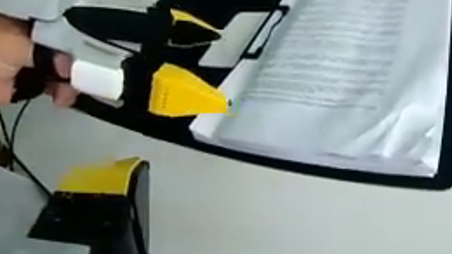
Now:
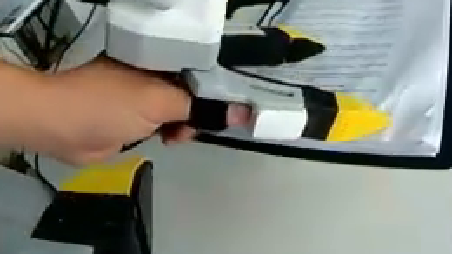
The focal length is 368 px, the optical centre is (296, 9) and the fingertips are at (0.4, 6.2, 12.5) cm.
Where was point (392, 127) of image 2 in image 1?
[391, 146]
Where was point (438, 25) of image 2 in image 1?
[439, 44]
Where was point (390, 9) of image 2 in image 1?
[391, 25]
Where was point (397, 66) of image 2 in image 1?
[397, 84]
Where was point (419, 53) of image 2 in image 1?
[420, 71]
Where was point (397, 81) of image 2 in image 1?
[397, 99]
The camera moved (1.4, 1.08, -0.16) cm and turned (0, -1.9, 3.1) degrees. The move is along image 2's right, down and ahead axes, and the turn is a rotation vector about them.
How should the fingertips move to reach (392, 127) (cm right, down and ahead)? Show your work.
Match in image 1: (391, 146)
Lens distortion: too large to triangulate
Depth ≈ 23.7 cm
Right of the camera ≈ 6.5 cm
Down from the camera ≈ 8.1 cm
Offset = (right, down, depth) − fingertips = (6.5, 8.1, 23.7) − (0.4, 6.2, 12.5) = (6.1, 1.9, 11.2) cm
Between the fingers? no
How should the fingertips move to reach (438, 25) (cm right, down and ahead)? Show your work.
Match in image 1: (439, 44)
Lens distortion: small
Without the rotation = (439, 44) rotated by (0, 1.9, -3.1) degrees = (455, 36)
Shift in x = 455 − 438 = 17 px
Pixels from centre = 455 − 296 = 159 px
Depth = (focal length × move right − pixels from centre × move ahead) ÷ shift = (368 × 1.4 − 159 × (-0.16)) ÷ 17 = (515.2 − (-25.44)) ÷ 17 = 540.64 ÷ 17 = 31.8 cm
Right of the camera ≈ 13.0 cm
Down from the camera ≈ 1.4 cm
Offset = (right, down, depth) − fingertips = (13.0, 1.4, 31.8) − (0.4, 6.2, 12.5) = (12.6, -4.8, 19.3) cm
Between the fingers? no
